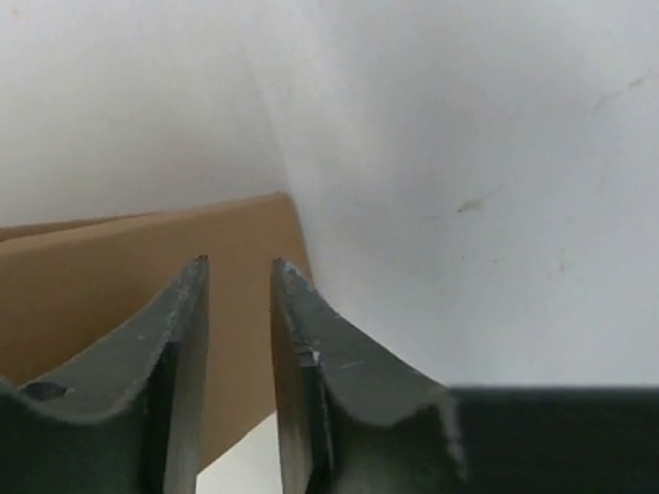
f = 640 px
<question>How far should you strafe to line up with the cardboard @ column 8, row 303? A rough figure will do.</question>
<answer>left by 41 millimeters</answer>
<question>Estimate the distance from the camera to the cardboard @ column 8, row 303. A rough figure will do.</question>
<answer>115 millimeters</answer>
